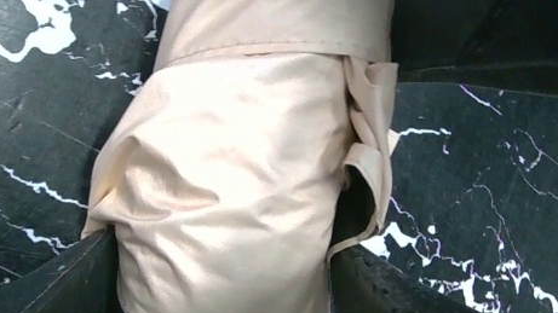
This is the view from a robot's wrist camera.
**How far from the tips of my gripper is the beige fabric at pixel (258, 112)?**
4.9 centimetres

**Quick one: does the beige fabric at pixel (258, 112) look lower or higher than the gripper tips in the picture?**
higher

